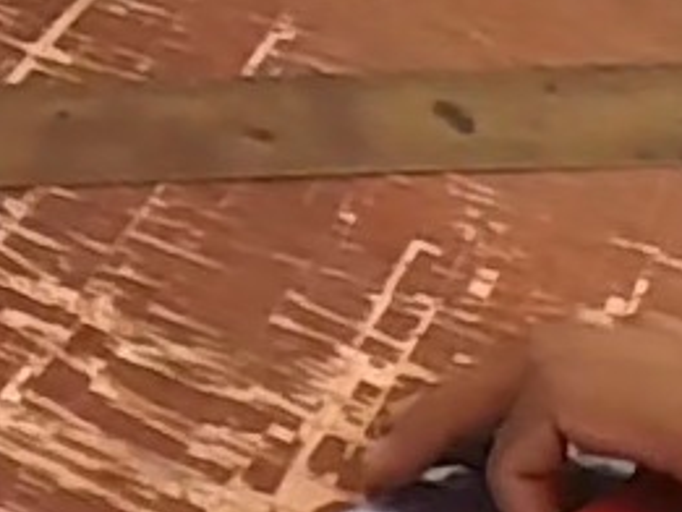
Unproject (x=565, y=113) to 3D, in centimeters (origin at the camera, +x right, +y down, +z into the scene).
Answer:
(7.7, -4.9, 53.3)

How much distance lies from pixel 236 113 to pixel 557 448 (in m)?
0.197

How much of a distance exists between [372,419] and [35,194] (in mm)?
138

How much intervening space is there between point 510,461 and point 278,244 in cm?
13.7

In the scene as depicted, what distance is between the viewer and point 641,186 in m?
0.515

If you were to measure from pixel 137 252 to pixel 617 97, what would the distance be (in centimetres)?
17.9

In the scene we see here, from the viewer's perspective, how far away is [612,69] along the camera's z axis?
21.67 inches

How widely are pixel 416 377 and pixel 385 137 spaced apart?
0.330 ft

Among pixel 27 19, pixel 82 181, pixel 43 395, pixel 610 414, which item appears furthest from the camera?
pixel 27 19

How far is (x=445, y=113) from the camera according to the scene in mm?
532

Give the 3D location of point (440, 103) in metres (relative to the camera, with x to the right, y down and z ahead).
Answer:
(0.034, -0.053, 0.534)

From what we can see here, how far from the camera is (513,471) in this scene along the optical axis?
383 mm

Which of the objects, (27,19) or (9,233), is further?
(27,19)

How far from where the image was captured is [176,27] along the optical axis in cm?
55.8

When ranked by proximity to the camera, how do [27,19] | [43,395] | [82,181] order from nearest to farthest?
1. [43,395]
2. [82,181]
3. [27,19]

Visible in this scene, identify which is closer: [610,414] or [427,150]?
[610,414]

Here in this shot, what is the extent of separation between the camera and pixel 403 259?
48.7 cm

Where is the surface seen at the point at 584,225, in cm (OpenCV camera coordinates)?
(7.8, -1.0, 50.2)

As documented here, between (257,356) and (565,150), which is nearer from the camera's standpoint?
(257,356)

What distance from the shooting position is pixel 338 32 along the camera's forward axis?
561 mm

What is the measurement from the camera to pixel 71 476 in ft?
1.390

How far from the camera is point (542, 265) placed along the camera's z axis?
19.20 inches

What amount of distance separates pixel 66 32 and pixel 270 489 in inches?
8.23
